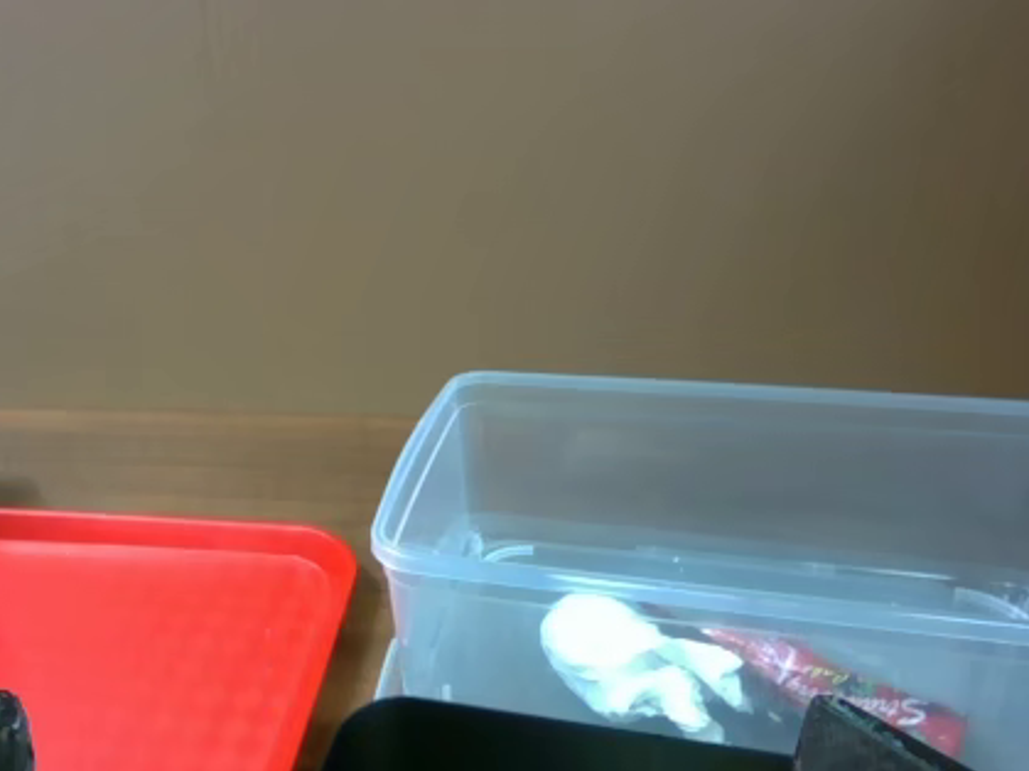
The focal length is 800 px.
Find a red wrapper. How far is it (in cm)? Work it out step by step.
Location: (782, 661)
Edge pixels: (712, 639), (959, 742)
Size in the image = √((959 − 712)² + (742 − 639)²) = 268 px
True size ≈ 8.7 cm
Distance from the camera = focal length × true size / size in the image = 800 × 8.7 / 268 = 26.0 cm
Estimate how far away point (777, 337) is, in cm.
57.6
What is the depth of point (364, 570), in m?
0.446
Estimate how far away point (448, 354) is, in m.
0.616
